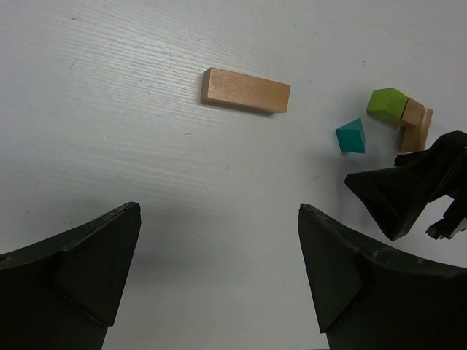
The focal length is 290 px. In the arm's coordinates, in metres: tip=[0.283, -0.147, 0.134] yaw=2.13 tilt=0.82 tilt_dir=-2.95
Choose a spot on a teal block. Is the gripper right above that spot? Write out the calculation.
Teal block: pixel (351, 135)
Spot straight below the gripper: (175, 180)
Error right in the picture ≈ 0.176 m
Error up in the picture ≈ 0.041 m
Picture right, in the arm's axes = (cos(yaw), sin(yaw)) = (cos(2.13), sin(2.13)) = (-0.531, 0.848)
Picture up, in the arm's axes = (-sin(yaw), cos(yaw)) = (-0.848, -0.531)
Move = error right × picture right + error up × picture up = 0.176 × (-0.531, 0.848) + 0.041 × (-0.848, -0.531) = (-0.128, 0.127) m
Target = tip + move = (0.283, -0.147) + (-0.128, 0.127) = (0.155, -0.020) m
Distance to move = √((-0.128)² + 0.127²) = 0.180 m
Lined up (within 0.02 m)? 0.180 ≥ 0.02, so no
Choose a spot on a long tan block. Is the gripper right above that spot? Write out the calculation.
Long tan block: pixel (246, 90)
Spot straight below the gripper: (175, 180)
Error right in the picture ≈ 0.057 m
Error up in the picture ≈ 0.078 m
Picture right, in the arm's axes = (cos(yaw), sin(yaw)) = (cos(2.13), sin(2.13)) = (-0.531, 0.848)
Picture up, in the arm's axes = (-sin(yaw), cos(yaw)) = (-0.848, -0.531)
Move = error right × picture right + error up × picture up = 0.057 × (-0.531, 0.848) + 0.078 × (-0.848, -0.531) = (-0.096, 0.007) m
Target = tip + move = (0.283, -0.147) + (-0.096, 0.007) = (0.187, -0.140) m
Distance to move = √((-0.096)² + 0.007²) = 0.096 m
Lined up (within 0.02 m)? 0.096 ≥ 0.02, so no
